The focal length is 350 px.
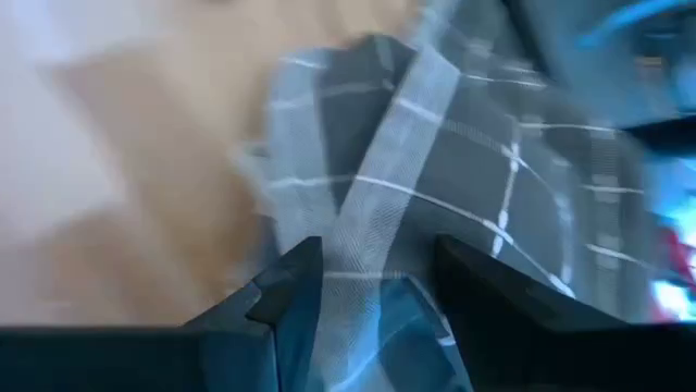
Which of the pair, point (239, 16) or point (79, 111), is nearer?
point (79, 111)

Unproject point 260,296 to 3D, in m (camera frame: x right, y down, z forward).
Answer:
(-0.016, 0.019, 0.066)

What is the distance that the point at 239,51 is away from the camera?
164 millimetres

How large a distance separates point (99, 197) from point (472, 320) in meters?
0.135

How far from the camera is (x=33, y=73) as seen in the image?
125 millimetres

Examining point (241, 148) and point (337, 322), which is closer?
point (337, 322)

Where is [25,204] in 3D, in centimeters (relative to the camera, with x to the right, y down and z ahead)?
(-11.1, 0.3, 12.0)

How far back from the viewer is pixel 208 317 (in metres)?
0.059

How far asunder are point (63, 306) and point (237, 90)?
0.355 feet

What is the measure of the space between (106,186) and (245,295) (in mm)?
101

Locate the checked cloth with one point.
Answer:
[436, 173]

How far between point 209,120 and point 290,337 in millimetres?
117

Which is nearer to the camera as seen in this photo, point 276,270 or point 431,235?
point 276,270

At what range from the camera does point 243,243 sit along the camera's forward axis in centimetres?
15.7

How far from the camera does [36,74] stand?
0.411ft

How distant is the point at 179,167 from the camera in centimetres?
14.6

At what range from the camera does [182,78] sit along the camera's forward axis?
0.493 feet

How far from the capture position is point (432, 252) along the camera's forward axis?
0.108 meters
